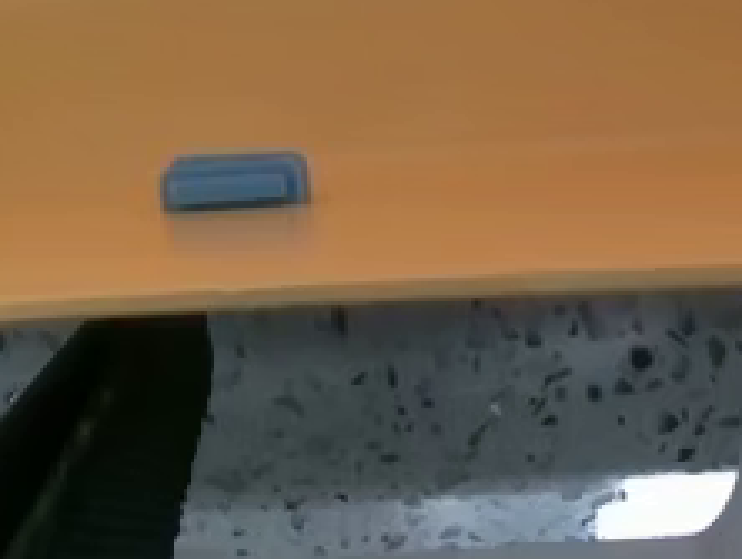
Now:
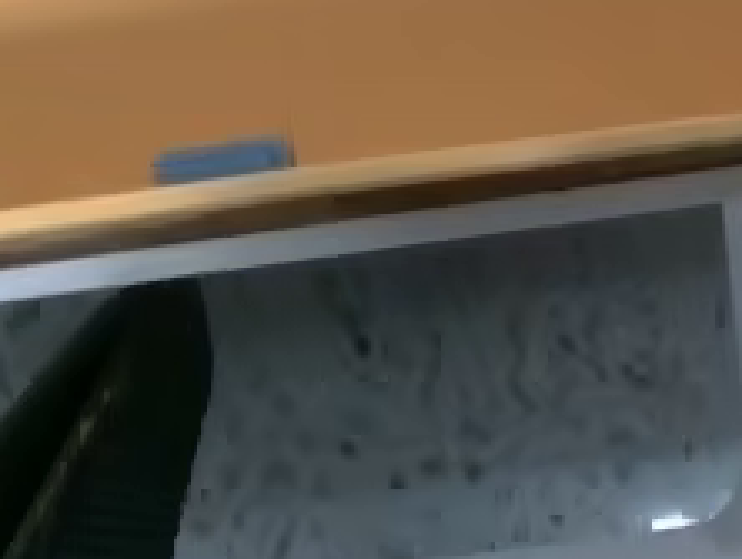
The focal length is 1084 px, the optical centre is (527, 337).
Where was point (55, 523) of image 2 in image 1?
on the gripper
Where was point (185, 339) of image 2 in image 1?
on the gripper
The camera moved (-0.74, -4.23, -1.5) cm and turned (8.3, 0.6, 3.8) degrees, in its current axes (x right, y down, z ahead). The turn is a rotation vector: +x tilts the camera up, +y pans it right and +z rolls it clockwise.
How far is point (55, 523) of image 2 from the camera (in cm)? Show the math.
In image 1: it moves with the camera, so can't triangulate
Estimated depth ≈ 8.0 cm
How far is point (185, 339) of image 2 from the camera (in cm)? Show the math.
In image 1: it moves with the camera, so can't triangulate
Estimated depth ≈ 11.0 cm
